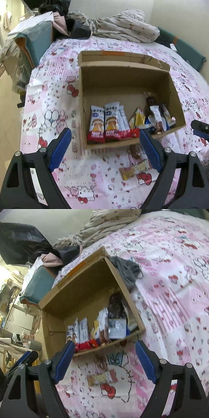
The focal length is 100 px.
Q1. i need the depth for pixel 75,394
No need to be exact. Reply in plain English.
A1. The distance between the lens and pixel 75,394 is 24 centimetres.

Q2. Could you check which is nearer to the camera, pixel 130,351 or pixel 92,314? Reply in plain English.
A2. Between pixel 92,314 and pixel 130,351, the nearer to the camera turns out to be pixel 130,351.

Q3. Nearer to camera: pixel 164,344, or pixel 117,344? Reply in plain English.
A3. For pixel 164,344 versus pixel 117,344, closer to the camera is pixel 164,344.

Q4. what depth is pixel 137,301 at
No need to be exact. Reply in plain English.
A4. Relative to the camera, pixel 137,301 sits at a depth of 27 centimetres.

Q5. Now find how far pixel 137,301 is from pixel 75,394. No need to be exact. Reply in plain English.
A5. A straight line from pixel 75,394 to pixel 137,301 would be 36 centimetres long.

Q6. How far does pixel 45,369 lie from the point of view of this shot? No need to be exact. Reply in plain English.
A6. Pixel 45,369 sits 6 centimetres from the camera.

